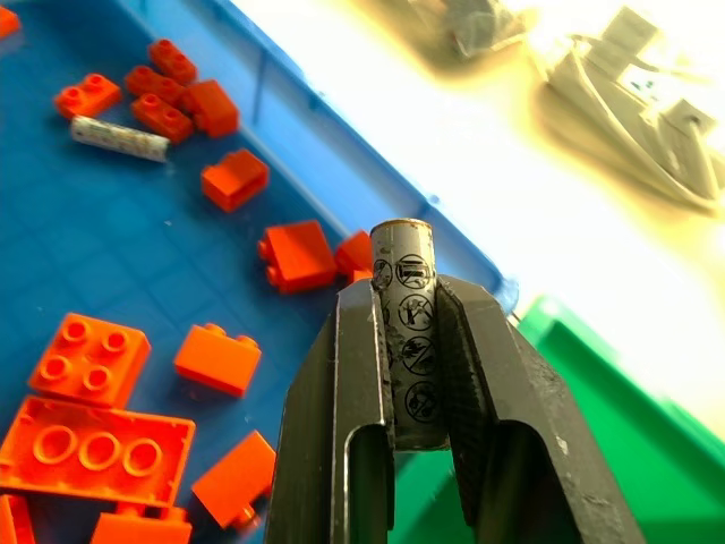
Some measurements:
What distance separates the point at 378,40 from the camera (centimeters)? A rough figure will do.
37 centimeters

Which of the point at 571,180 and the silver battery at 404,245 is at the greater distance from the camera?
the point at 571,180

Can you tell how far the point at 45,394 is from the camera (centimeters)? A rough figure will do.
17 centimeters

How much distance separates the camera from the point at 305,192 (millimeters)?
256 millimeters

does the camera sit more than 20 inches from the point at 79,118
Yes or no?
no

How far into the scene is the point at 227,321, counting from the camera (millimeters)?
211 millimeters

